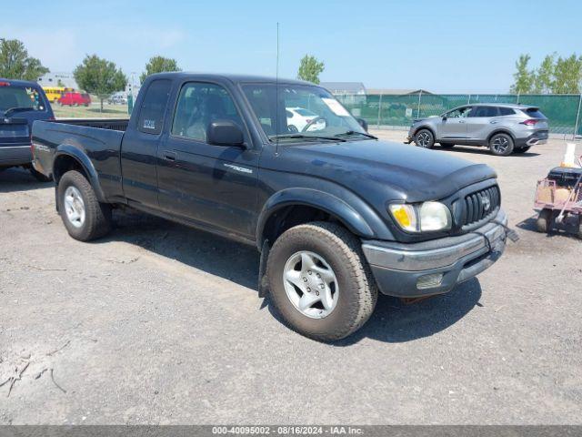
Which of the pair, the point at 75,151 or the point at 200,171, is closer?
the point at 200,171

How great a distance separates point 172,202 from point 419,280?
2.48 metres

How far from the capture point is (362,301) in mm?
3283

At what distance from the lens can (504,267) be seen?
525cm

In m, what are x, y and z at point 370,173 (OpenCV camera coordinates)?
(0.55, -0.31, 3.35)

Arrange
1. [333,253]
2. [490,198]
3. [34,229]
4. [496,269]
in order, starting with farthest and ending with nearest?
[34,229]
[496,269]
[490,198]
[333,253]

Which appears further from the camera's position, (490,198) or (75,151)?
(75,151)

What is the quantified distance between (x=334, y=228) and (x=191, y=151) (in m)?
1.60

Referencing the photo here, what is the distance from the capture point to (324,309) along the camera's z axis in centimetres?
358

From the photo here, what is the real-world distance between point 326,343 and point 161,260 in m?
2.41

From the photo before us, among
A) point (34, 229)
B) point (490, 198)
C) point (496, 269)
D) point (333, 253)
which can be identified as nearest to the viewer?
point (333, 253)

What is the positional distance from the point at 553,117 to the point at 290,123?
2367 cm

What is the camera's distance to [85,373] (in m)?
3.09

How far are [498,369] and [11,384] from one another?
3.12 meters

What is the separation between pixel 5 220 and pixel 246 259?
372 cm

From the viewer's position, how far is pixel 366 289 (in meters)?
3.29

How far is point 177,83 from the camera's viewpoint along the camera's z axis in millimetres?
4590

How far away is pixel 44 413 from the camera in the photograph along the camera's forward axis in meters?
2.71

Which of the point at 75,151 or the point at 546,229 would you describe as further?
the point at 546,229

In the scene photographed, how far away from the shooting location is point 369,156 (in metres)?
3.72

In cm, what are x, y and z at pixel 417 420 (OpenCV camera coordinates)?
(71, 114, 274)

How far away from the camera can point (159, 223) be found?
22.0 feet

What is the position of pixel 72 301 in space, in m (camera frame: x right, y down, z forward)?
(-1.86, 0.71, 4.12)
